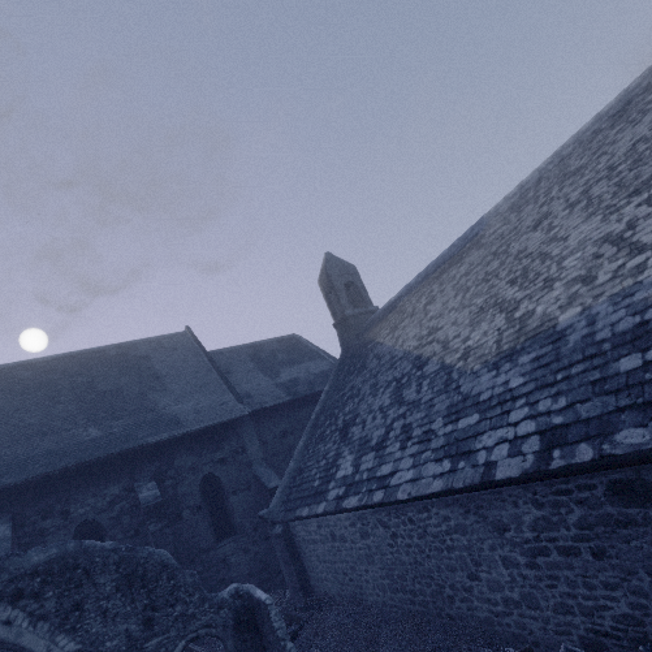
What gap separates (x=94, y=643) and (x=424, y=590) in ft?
25.1

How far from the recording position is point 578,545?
5458 mm

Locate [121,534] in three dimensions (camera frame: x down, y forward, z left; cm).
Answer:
(727, 1391, 711)

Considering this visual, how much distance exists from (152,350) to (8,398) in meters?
6.18

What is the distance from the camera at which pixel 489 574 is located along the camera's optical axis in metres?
6.81

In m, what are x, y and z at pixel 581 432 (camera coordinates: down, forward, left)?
(1.40, 5.36, -3.32)

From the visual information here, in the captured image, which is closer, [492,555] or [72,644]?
[492,555]

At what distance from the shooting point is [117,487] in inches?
572

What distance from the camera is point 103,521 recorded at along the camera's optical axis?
1387 cm

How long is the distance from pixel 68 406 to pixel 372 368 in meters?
12.4

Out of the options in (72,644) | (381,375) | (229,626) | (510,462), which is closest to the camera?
(510,462)

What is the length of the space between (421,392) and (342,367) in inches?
316

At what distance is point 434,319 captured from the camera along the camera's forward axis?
1193 centimetres

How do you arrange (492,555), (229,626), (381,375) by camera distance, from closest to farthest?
1. (492,555)
2. (229,626)
3. (381,375)

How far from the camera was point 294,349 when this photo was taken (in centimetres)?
2366

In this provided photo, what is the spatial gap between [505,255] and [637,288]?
4.53 m

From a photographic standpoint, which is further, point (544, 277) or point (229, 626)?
point (229, 626)

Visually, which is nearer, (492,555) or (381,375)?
(492,555)

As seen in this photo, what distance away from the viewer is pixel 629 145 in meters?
8.56

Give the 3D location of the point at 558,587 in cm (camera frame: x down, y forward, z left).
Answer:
(379, 578, -336)

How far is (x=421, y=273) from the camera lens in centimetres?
1569

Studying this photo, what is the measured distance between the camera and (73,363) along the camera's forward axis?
19.1 m

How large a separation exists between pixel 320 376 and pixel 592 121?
48.1 feet
